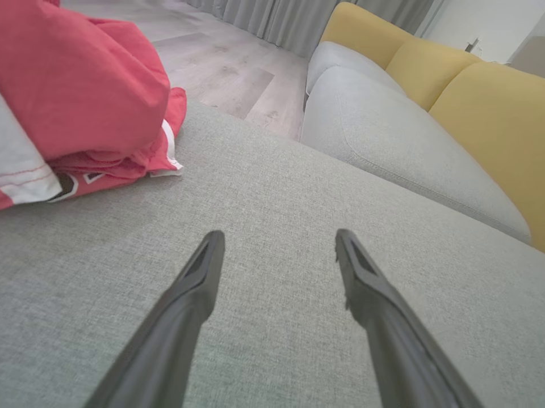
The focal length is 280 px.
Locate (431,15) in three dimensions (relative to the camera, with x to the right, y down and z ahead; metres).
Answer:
(1.635, -1.956, 2.824)

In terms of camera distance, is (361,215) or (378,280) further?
(361,215)

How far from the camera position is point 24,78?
0.430 ft

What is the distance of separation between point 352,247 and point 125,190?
6.83 inches

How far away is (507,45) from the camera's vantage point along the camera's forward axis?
1.553 m

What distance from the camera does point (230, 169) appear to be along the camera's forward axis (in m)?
0.269

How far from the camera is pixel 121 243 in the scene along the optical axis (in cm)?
17.0

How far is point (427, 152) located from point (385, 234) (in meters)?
0.519

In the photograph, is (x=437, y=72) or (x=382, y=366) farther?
(x=437, y=72)

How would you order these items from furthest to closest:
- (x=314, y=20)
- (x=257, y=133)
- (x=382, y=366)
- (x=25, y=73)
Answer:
(x=314, y=20)
(x=257, y=133)
(x=25, y=73)
(x=382, y=366)

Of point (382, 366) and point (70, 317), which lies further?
point (70, 317)

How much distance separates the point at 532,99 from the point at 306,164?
101.3 cm

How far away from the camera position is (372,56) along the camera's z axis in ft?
8.132

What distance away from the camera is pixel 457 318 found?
0.218 meters

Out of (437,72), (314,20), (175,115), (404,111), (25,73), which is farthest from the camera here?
(314,20)

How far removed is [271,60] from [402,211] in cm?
256.6

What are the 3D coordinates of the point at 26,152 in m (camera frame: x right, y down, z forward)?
(-0.124, -0.026, 0.140)

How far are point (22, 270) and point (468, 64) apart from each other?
1832 mm

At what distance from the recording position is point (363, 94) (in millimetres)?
948

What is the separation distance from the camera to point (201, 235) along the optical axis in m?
0.195

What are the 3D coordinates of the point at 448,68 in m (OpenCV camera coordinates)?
(0.941, -0.727, 1.461)

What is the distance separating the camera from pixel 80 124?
0.150 m

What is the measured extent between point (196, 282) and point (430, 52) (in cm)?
218.9
